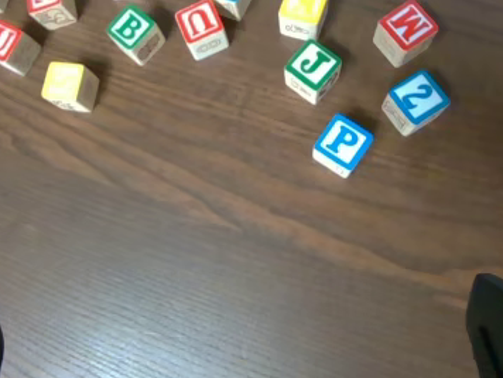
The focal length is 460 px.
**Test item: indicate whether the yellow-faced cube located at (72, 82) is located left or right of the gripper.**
left

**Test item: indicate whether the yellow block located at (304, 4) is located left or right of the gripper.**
right

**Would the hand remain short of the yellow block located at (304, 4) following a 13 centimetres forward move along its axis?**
yes

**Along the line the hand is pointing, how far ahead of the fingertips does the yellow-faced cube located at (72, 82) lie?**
27.3 centimetres

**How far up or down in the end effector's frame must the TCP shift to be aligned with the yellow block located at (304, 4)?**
3.5 centimetres up

